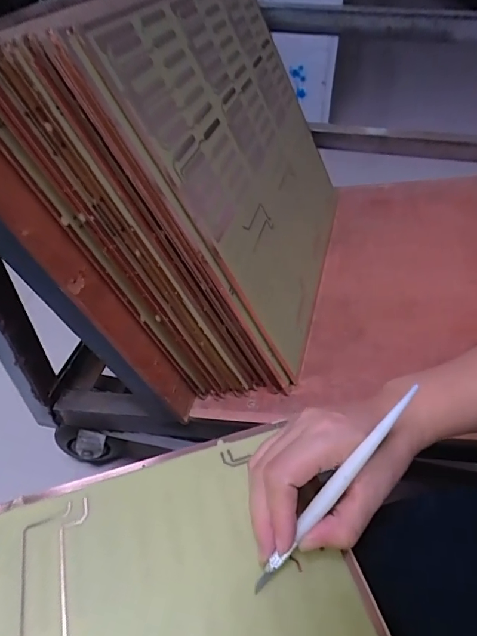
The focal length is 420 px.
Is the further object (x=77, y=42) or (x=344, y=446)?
(x=77, y=42)

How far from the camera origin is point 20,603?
0.25m

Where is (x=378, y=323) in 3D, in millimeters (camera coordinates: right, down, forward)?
(209, 8, 624)

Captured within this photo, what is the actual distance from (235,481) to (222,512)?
0.071 feet

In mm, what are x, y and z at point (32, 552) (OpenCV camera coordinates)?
(-124, 141, 263)

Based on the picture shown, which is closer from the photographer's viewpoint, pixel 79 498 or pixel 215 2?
pixel 79 498

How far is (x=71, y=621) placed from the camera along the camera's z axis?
242 mm

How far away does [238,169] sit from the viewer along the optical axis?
0.51 m

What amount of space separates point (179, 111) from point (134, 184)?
0.314ft

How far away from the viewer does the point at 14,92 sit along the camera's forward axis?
33.4cm

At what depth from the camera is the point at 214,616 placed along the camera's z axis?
0.809ft

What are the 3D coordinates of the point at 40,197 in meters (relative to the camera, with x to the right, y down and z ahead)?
(-0.181, -0.110, 0.391)

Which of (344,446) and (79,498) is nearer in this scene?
(344,446)

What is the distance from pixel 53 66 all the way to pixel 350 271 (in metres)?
0.54

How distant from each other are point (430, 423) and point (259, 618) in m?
0.16

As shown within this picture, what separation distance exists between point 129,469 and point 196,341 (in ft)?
0.71

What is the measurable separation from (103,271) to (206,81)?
0.24 metres

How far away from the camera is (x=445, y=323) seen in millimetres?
595

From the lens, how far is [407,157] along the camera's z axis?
834 mm

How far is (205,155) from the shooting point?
44.2cm

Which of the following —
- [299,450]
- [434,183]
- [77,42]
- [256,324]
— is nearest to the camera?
[299,450]

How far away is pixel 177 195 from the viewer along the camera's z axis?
1.318 feet

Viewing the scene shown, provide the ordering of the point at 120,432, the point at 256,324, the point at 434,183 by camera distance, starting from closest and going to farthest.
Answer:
the point at 256,324 < the point at 120,432 < the point at 434,183
